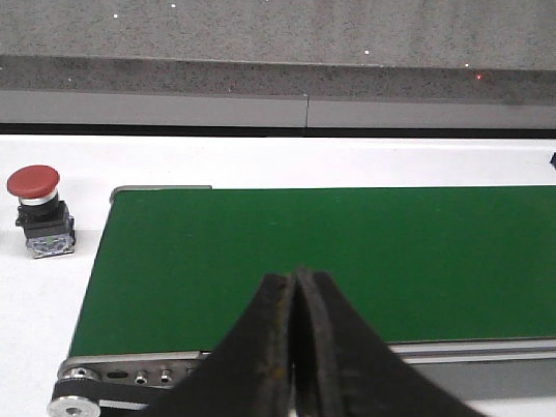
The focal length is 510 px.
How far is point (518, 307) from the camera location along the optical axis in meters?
0.34

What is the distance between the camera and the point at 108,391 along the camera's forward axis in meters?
0.29

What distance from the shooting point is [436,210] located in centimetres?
41.1

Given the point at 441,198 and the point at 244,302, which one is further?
the point at 441,198

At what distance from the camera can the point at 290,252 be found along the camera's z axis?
37.0 centimetres

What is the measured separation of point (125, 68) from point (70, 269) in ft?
0.73

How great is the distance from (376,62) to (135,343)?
393 mm

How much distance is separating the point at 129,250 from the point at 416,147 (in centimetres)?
37.5

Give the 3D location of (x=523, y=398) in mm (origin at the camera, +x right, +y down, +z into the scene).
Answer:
(175, 136, 367)

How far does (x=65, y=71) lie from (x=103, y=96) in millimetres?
44

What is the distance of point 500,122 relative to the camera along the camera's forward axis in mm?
610

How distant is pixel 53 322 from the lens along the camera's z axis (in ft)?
1.32

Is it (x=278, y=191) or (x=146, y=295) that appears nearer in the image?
(x=146, y=295)

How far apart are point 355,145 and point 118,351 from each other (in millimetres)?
385

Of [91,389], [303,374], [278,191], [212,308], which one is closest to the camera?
[303,374]

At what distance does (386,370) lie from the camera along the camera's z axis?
0.236 feet

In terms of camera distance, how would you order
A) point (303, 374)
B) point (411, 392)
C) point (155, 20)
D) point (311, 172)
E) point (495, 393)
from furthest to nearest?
point (155, 20) > point (311, 172) > point (495, 393) > point (303, 374) > point (411, 392)

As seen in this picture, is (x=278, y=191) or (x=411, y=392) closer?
(x=411, y=392)

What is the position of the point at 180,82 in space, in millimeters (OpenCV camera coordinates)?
(-106, -137, 555)

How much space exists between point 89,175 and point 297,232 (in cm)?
26.6

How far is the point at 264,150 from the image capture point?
1.920ft

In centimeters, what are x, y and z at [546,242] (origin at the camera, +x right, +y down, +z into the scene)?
(20.4, 2.6, 38.7)

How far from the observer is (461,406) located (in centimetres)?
6.2
